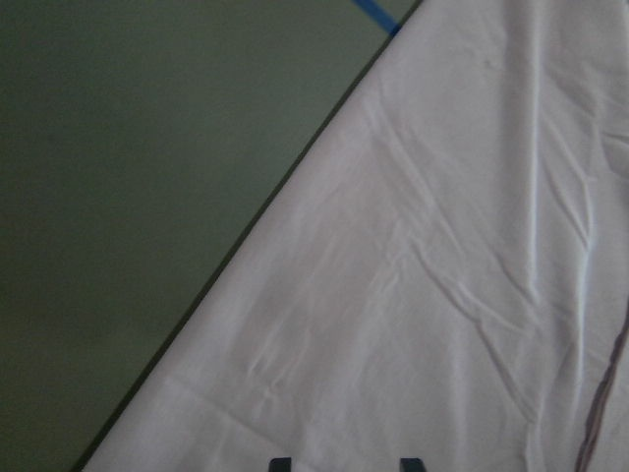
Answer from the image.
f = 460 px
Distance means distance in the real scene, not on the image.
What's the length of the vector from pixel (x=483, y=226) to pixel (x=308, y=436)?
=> 157 millimetres.
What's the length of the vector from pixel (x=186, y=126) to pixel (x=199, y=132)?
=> 6 millimetres.
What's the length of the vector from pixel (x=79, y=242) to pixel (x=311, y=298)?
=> 110 millimetres.
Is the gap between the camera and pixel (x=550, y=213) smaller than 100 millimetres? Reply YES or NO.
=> NO.
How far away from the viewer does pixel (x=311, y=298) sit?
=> 233 millimetres.
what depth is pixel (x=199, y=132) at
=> 218 millimetres.
